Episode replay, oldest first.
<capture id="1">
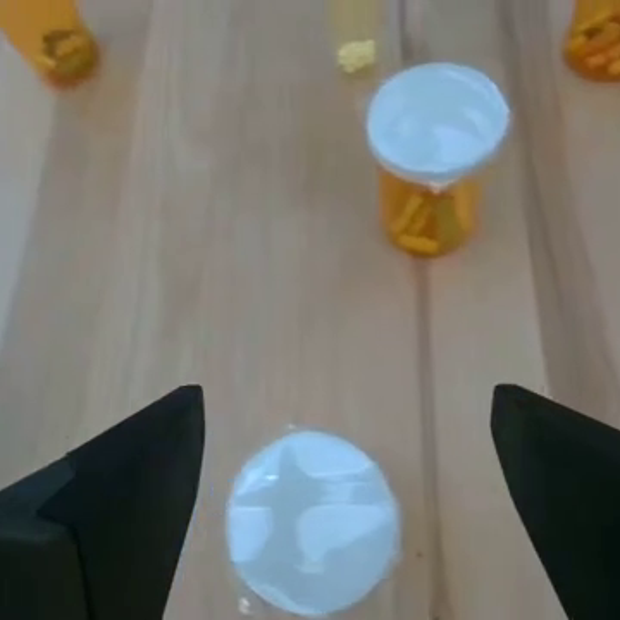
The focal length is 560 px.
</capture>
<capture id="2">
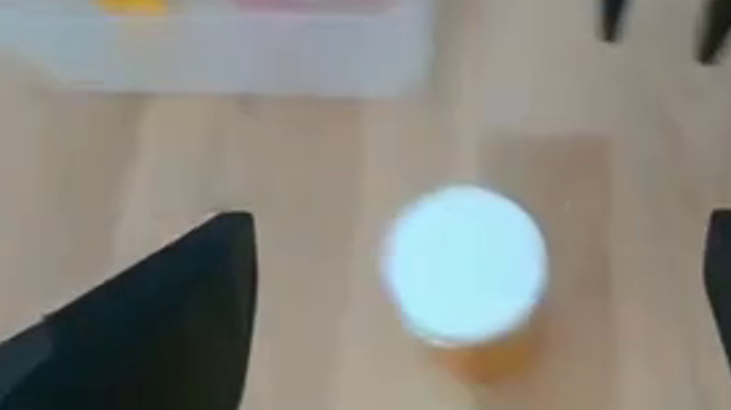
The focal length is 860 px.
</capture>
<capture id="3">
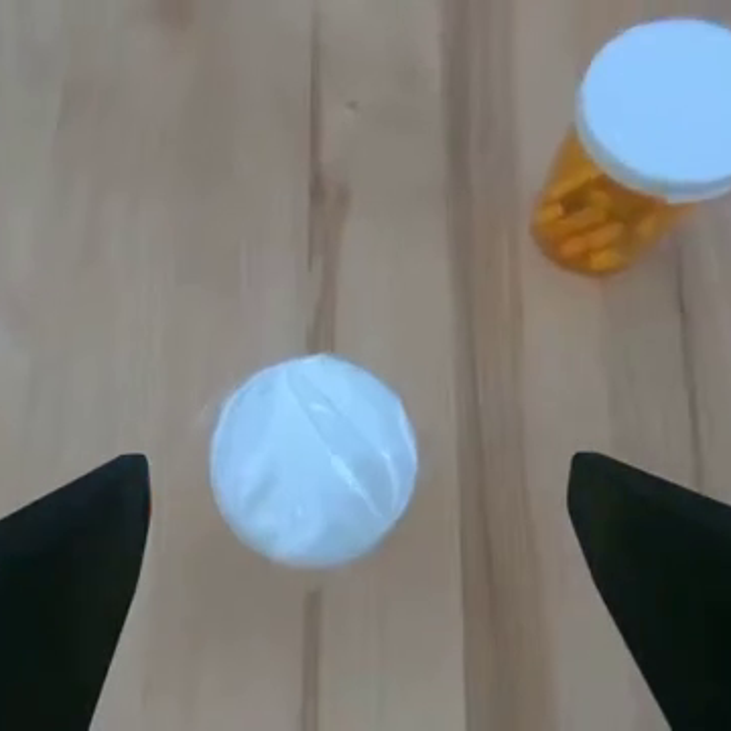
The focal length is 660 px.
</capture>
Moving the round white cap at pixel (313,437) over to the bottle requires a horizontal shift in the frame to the right.
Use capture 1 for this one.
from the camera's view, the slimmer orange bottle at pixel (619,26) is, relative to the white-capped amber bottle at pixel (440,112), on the right.
